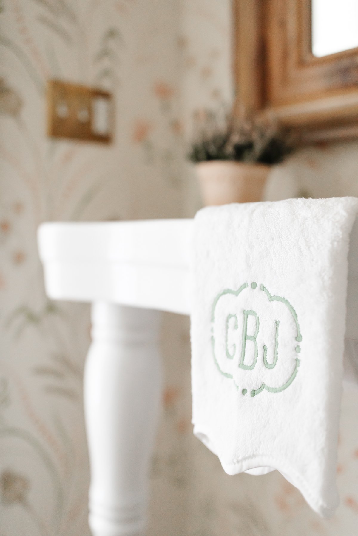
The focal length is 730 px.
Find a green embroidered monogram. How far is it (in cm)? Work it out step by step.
Pixel: (255, 339)
Edges: (237, 289), (274, 392)
Apparent size = sqrt((274 - 237)**2 + (392 - 289)**2) = 109 px
Actual size ~ 11.2 cm
Distance from the camera = focal length * actual size / apparent size = 730 * 11.2 / 109 = 75.0 cm
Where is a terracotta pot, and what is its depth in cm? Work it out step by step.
Pixel: (231, 182)
Edges: (199, 182), (265, 181)
Apparent size = sqrt((265 - 199)**2 + (182 - 181)**2) = 66 px
Actual size ~ 9.8 cm
Distance from the camera = focal length * actual size / apparent size = 730 * 9.8 / 66 = 108.4 cm
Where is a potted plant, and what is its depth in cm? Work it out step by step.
Pixel: (235, 156)
Edges: (200, 186), (276, 121)
Apparent size = sqrt((276 - 200)**2 + (186 - 121)**2) = 100 px
Actual size ~ 15.0 cm
Distance from the camera = focal length * actual size / apparent size = 730 * 15.0 / 100 = 109.5 cm
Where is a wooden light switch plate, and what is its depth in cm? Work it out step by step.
Pixel: (79, 112)
Edges: (47, 97), (112, 127)
Apparent size = sqrt((112 - 47)**2 + (127 - 97)**2) = 72 px
Actual size ~ 12.9 cm
Distance from the camera = focal length * actual size / apparent size = 730 * 12.9 / 72 = 130.8 cm
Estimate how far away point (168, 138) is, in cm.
145.7
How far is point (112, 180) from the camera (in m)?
1.368
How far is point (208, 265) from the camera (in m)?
0.801
